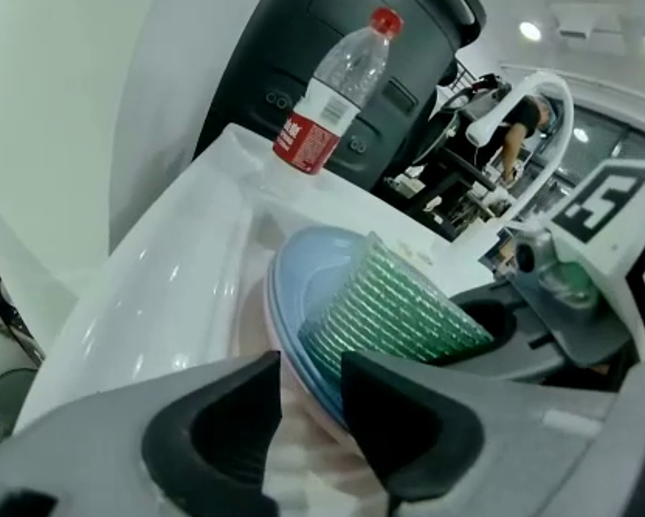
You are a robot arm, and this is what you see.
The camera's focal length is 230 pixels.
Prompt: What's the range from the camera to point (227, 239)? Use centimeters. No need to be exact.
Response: 16 cm

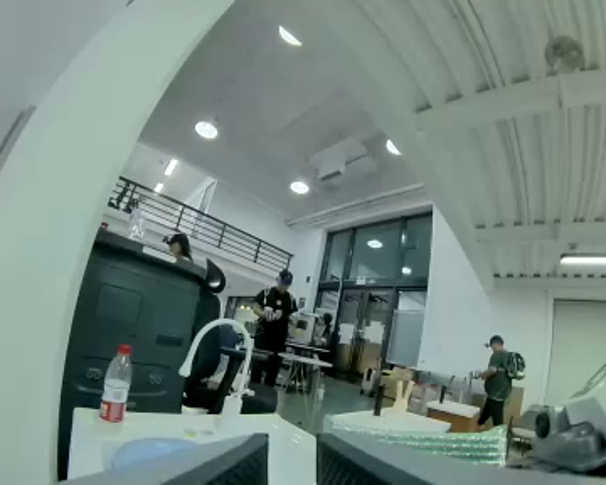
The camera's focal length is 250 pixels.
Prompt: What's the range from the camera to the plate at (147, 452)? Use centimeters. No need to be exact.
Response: 39 cm

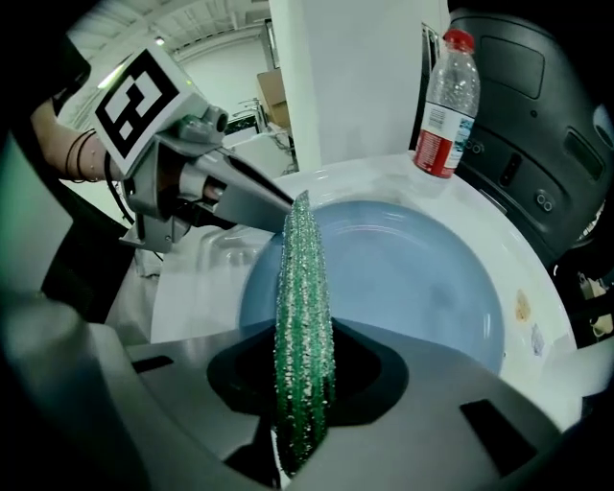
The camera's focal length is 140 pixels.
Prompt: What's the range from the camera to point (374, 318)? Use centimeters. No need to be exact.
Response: 12 cm

